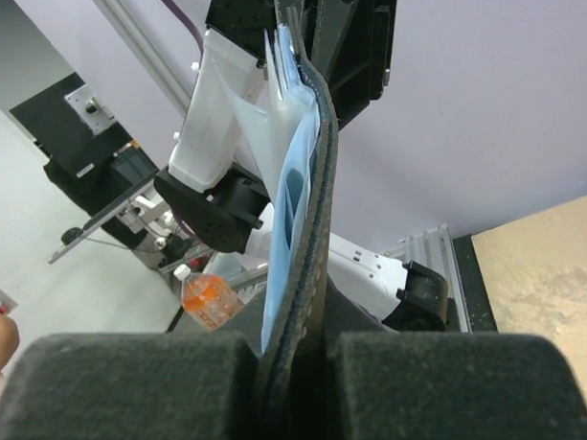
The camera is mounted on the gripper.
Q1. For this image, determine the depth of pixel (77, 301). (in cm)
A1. About 249 cm.

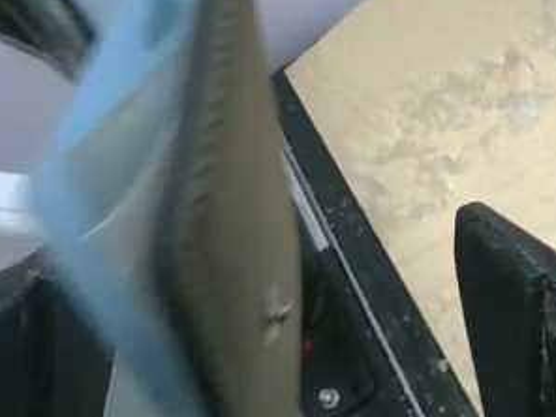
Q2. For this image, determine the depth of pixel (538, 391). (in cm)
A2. About 9 cm.

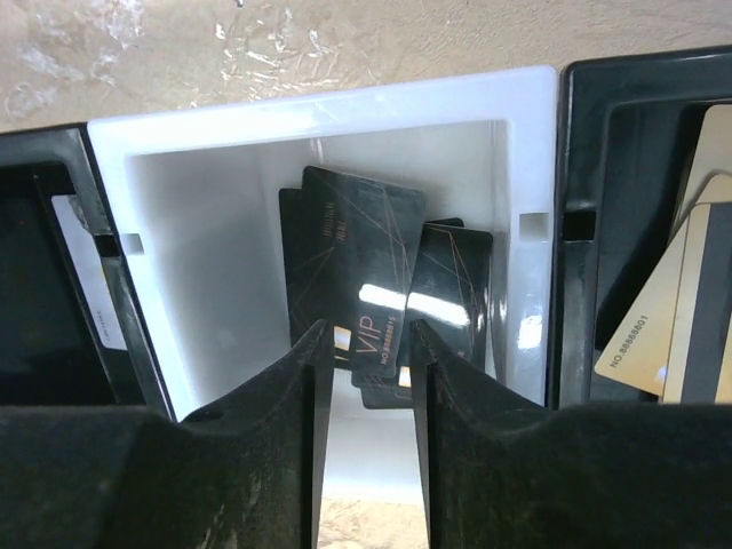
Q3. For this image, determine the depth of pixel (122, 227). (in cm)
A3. About 13 cm.

